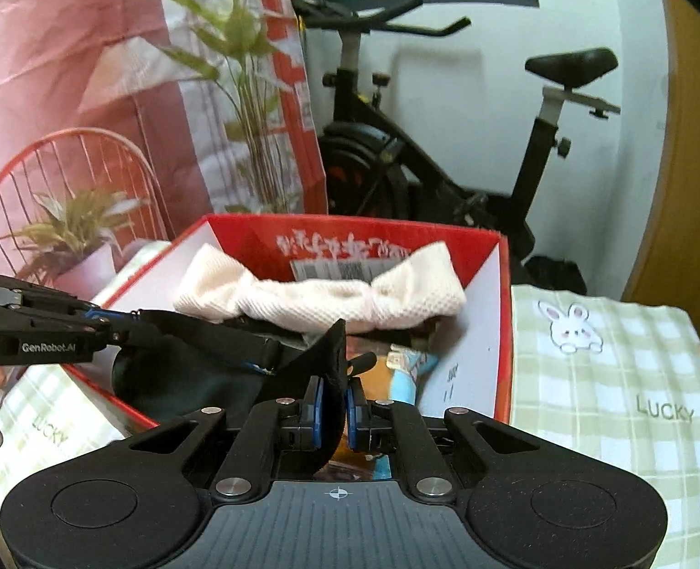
Determine whether pixel (60, 334) is positioned farther from the camera than pixel (63, 216).
=> Nope
Please estimate how far pixel (519, 451) lies from pixel (189, 95). Roughly is fine.
=> 31 in
Please tell me the depth of pixel (494, 206) as seen from the camera. Roughly is fine.
=> 35 in
